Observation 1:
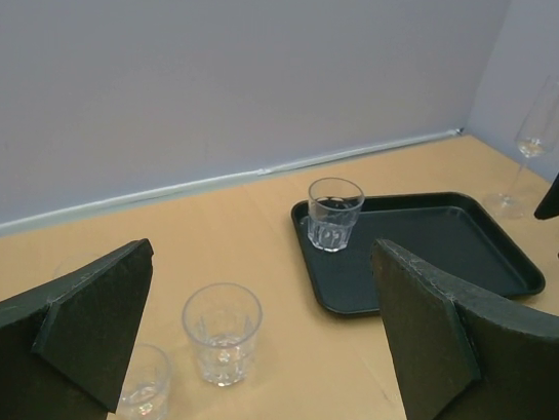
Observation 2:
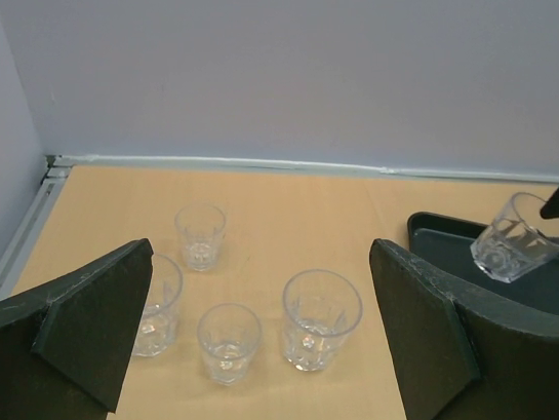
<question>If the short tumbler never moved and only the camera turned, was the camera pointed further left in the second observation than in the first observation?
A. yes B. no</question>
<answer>A. yes</answer>
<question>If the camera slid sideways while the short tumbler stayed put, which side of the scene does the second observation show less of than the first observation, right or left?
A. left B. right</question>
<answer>B. right</answer>
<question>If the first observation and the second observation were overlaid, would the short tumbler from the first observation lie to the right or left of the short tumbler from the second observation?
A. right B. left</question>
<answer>B. left</answer>
